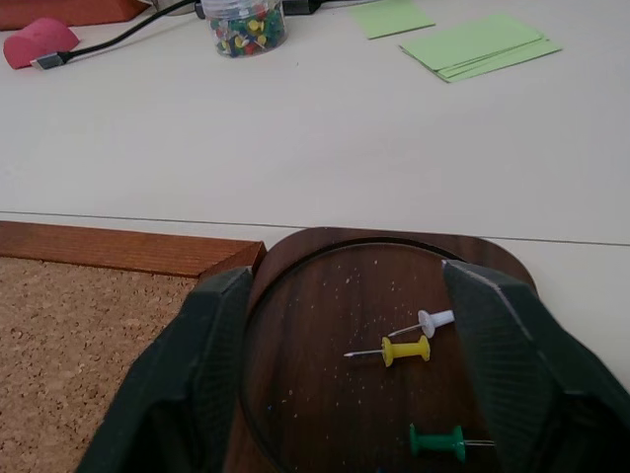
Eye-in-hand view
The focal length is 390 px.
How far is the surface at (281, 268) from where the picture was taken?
14.1 centimetres

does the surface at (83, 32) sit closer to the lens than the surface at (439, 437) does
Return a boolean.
false

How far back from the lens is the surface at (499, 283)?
7.9 centimetres

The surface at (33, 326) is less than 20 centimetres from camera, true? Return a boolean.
true

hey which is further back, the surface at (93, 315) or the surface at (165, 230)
the surface at (165, 230)

